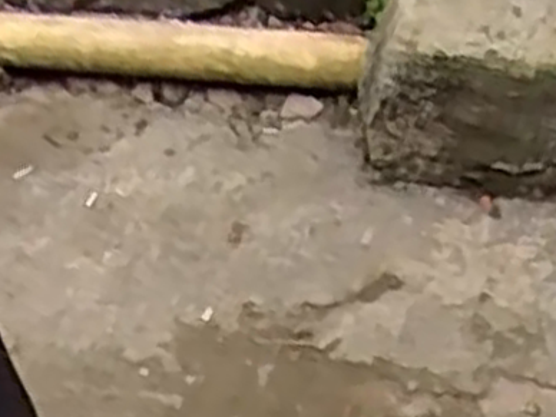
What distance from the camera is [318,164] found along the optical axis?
2.007 meters

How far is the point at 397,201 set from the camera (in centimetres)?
198.2

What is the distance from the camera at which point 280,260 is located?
190.1 cm

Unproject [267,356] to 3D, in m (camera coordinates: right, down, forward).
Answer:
(-0.018, 0.255, 1.792)

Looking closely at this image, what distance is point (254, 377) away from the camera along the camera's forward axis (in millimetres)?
1779

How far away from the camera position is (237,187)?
204.3 cm

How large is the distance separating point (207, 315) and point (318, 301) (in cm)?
19.9

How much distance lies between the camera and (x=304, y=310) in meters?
1.851

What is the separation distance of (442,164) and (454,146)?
0.145 feet

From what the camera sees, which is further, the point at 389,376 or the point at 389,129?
the point at 389,129

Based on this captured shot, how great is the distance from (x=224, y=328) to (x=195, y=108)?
1.834 ft

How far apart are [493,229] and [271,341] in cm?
47.6

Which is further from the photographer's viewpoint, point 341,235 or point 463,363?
point 341,235

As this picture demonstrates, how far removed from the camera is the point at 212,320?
6.073 ft

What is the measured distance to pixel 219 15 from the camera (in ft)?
7.200

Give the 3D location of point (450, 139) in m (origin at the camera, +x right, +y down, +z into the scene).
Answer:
(0.314, -0.126, 1.877)

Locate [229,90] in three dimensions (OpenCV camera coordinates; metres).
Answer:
(-0.095, -0.238, 2.166)

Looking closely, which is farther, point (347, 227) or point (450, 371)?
point (347, 227)

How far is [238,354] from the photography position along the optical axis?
1805 millimetres

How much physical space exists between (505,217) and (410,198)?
0.621ft

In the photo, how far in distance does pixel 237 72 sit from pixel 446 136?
502 millimetres
